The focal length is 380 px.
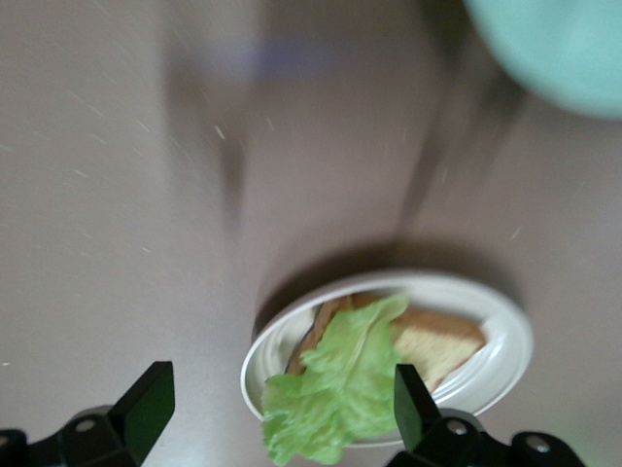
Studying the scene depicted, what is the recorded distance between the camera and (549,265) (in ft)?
0.791

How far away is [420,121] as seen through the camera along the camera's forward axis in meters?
0.177

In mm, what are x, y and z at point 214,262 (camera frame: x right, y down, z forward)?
(-59, 16, 225)

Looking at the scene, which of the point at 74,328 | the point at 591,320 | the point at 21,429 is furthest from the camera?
the point at 21,429

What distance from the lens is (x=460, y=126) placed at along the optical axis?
7.08 inches

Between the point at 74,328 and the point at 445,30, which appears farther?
the point at 74,328

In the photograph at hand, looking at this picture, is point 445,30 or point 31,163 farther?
point 31,163

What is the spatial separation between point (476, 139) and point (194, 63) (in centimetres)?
13.6

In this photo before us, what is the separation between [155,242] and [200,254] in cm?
2.6

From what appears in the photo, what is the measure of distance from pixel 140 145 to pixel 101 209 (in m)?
0.047

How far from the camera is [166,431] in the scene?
0.348m

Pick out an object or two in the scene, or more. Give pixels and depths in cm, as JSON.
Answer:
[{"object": "ruffled green lettuce leaf", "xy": [344, 384], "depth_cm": 25.2}, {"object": "beige plate", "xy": [507, 341], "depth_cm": 25.6}, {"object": "mint-green plate", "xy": [573, 49], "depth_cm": 14.8}]

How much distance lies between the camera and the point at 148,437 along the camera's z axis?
4.95 inches

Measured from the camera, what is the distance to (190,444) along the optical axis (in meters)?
0.365

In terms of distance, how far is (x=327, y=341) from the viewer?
0.769 feet

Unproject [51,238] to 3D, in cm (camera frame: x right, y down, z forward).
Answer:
(-14.7, 0.2, 21.0)

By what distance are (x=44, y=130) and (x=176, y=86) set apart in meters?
0.067

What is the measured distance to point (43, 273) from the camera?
225 mm
